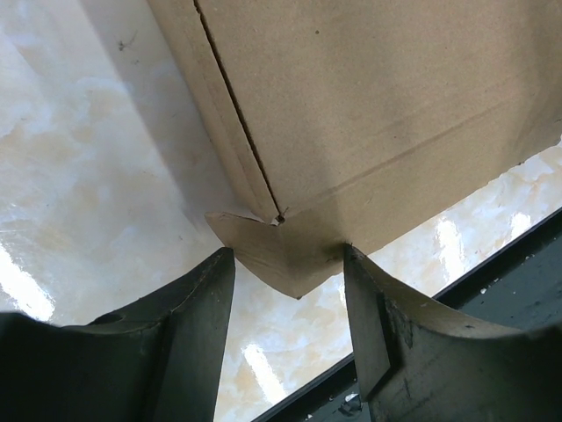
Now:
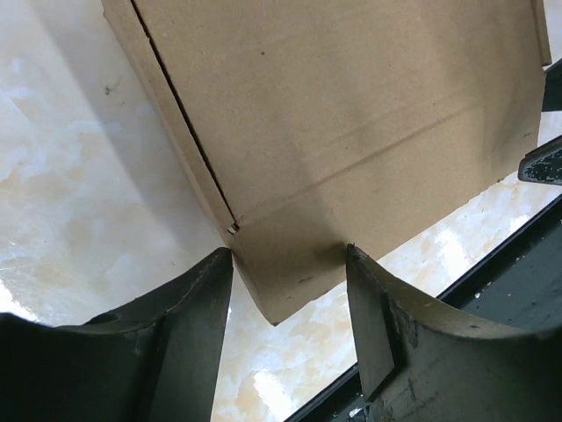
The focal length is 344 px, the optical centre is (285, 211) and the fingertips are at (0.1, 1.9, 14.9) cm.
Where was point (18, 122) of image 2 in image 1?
[22, 73]
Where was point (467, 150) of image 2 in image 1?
[504, 137]
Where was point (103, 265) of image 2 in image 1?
[107, 235]
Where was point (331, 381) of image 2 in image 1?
[330, 365]
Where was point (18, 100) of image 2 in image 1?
[22, 48]
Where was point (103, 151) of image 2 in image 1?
[113, 112]
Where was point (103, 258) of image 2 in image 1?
[107, 228]
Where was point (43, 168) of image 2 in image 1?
[48, 126]
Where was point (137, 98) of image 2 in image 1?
[153, 57]
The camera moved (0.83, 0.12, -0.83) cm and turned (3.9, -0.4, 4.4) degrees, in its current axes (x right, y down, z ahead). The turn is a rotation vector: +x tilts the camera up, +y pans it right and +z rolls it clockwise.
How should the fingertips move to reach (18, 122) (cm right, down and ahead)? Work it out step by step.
In image 1: (22, 73)
Lens distortion: small
Without the rotation = (22, 73) rotated by (-3.9, 0.4, -4.4) degrees = (23, 120)
Disparity in x = 23 − 18 = 5 px, too small to triangulate
Estimated depth ≈ 13.5 cm
Right of the camera = (x − centre x) × depth / focal length = (18 − 285) × 13.5 / 344 = -10.5 cm
Down from the camera = (y − centre y) × depth / focal length = (122 − 211) × 13.5 / 344 = -3.5 cm
Offset = (right, down, depth) − fingertips = (-10.5, -3.5, 13.5) − (0.1, 1.9, 14.9) = (-10.6, -5.4, -1.4) cm
Would closing now pinch that exact spot? no
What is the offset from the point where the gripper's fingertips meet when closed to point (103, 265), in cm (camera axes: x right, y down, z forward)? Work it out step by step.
In image 1: (107, 235)
Lens distortion: small
Without the rotation = (107, 235) rotated by (-3.9, 0.4, -4.4) degrees = (112, 272)
Disparity in x = 112 − 103 = 9 px, too small to triangulate
Estimated depth ≈ 15.3 cm
Right of the camera = (x − centre x) × depth / focal length = (103 − 285) × 15.3 / 344 = -8.1 cm
Down from the camera = (y − centre y) × depth / focal length = (265 − 211) × 15.3 / 344 = 2.4 cm
Offset = (right, down, depth) − fingertips = (-8.1, 2.4, 15.3) − (0.1, 1.9, 14.9) = (-8.2, 0.5, 0.4) cm
Would closing now pinch that exact spot? no
